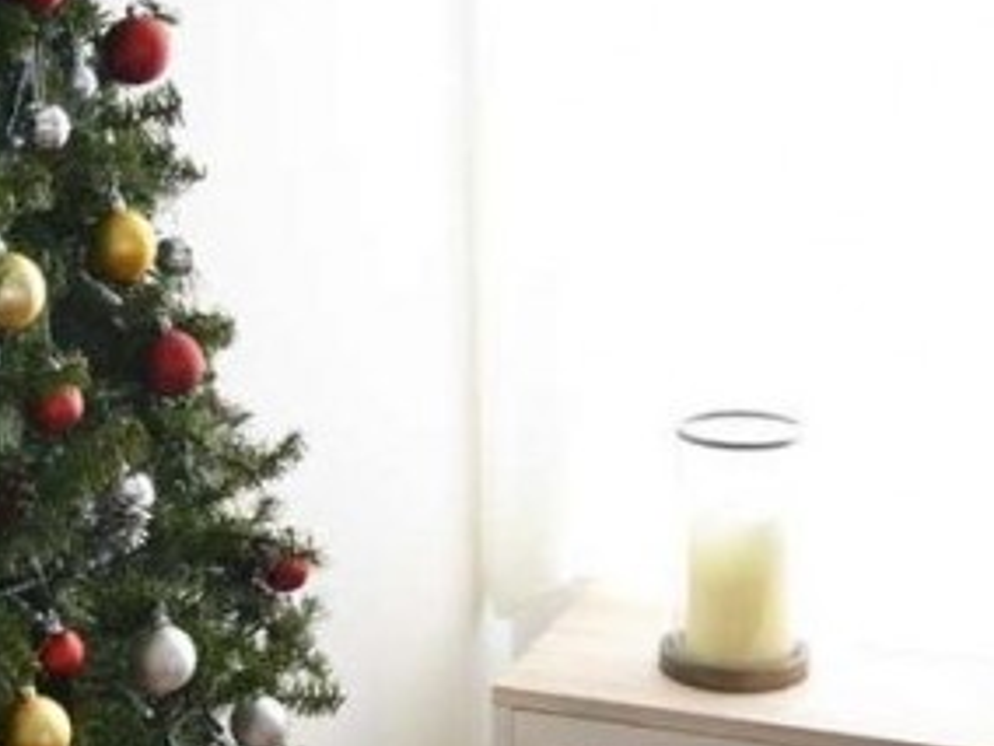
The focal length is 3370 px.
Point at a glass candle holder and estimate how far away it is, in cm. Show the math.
Location: (736, 555)
Endpoints: (733, 691), (740, 411)
Size in the image = sqrt((740 - 733)^2 + (691 - 411)^2) = 280 px
Actual size ≈ 26.6 cm
Depth = focal length * actual size / size in the image = 3370 * 26.6 / 280 = 320.1 cm
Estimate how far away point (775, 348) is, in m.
3.370
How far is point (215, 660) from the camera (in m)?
2.573
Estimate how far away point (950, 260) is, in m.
3.259
